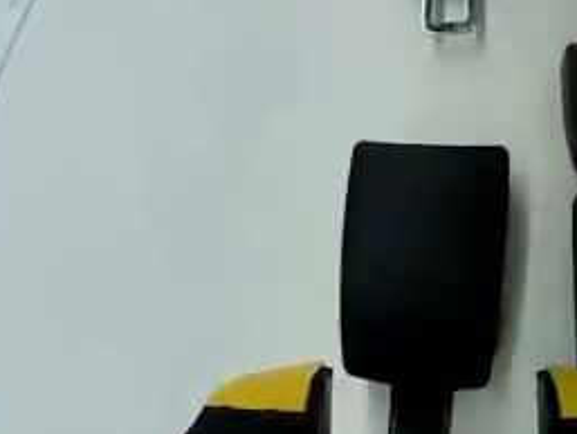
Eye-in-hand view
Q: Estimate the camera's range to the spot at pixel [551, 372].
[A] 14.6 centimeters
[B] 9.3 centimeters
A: B
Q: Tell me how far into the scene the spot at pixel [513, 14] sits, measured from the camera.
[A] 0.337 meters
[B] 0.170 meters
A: B
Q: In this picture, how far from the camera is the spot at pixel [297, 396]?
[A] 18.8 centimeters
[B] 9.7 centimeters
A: B
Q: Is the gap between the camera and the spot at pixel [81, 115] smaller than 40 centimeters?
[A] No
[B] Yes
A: B
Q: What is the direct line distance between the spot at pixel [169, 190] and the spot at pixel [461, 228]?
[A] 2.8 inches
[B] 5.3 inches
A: B
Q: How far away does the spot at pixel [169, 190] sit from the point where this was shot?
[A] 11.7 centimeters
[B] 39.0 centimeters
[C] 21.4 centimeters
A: C
